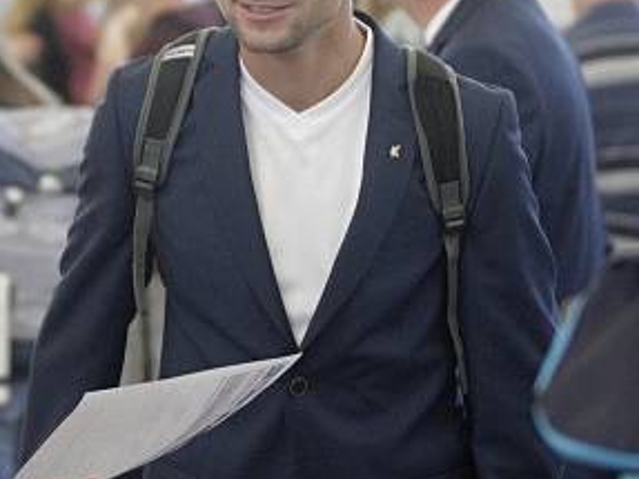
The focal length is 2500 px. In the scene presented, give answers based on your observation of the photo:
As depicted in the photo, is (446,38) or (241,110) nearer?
(241,110)

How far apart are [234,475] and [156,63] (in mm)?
514

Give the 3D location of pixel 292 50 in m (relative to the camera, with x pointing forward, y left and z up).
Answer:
(2.99, 0.03, 0.23)

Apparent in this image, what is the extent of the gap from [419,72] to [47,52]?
14.7 feet

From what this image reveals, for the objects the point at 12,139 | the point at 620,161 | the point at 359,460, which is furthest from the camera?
the point at 620,161

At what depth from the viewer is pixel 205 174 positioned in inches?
117

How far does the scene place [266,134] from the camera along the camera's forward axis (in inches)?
119

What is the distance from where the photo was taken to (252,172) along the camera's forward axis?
3.00 meters

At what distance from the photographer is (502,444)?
2960mm

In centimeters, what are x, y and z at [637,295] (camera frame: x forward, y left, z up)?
(171, -21, -4)

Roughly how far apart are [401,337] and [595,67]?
9.30 feet

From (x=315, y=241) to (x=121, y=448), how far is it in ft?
2.08

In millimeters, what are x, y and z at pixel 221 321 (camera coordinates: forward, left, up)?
(2951, 116, -97)

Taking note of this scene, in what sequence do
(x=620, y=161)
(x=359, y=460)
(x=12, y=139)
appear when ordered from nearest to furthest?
(x=359, y=460) < (x=12, y=139) < (x=620, y=161)

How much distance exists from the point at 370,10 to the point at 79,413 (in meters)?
4.37

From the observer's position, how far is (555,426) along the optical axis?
67.4 inches

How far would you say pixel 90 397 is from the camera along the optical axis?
2264 mm

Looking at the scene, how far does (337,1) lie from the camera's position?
9.84 feet

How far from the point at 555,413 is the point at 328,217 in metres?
1.28

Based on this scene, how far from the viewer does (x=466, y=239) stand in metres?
2.97

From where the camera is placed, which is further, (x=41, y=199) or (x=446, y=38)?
(x=41, y=199)

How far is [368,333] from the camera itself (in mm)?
2930

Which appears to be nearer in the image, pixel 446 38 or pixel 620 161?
pixel 446 38
